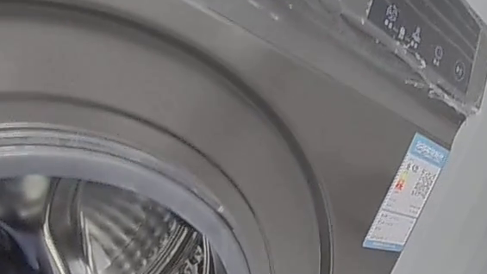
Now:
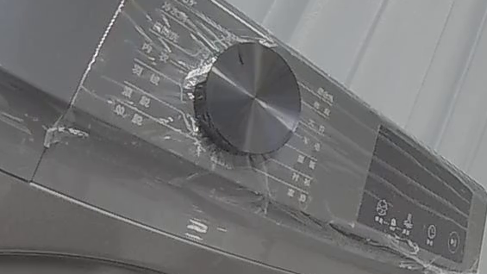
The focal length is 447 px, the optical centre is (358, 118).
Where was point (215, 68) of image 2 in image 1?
out of view
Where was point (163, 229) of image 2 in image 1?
out of view
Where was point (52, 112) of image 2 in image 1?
out of view
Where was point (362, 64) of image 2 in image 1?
out of view
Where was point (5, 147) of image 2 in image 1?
out of view
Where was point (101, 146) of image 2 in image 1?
out of view
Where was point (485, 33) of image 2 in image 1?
out of view
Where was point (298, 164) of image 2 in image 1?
out of view
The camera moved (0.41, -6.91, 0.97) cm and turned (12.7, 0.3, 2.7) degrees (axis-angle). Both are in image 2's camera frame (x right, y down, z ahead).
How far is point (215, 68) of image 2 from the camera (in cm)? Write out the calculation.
In image 1: out of view, so can't triangulate
Estimated depth ≈ 21.4 cm
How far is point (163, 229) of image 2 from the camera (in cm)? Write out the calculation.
In image 1: out of view, so can't triangulate
Estimated depth ≈ 21.4 cm
